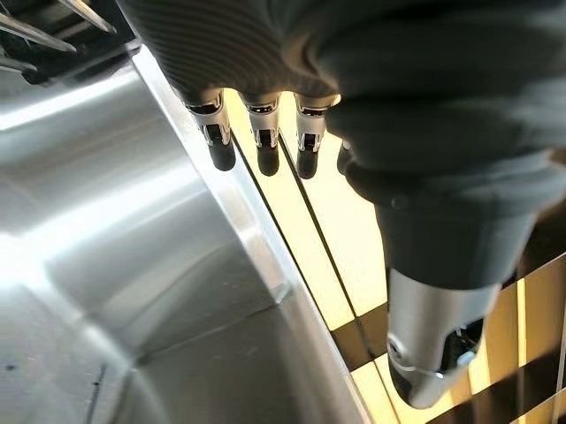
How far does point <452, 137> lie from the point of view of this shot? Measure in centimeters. Roughly 4.7 cm.
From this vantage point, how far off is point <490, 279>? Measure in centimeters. About 6.2 cm from the camera.
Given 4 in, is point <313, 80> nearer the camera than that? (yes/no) Yes.
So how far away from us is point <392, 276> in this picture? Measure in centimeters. Roughly 7.3 cm from the viewpoint.
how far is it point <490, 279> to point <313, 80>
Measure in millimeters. Estimated: 69 mm.
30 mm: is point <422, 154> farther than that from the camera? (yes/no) Yes.
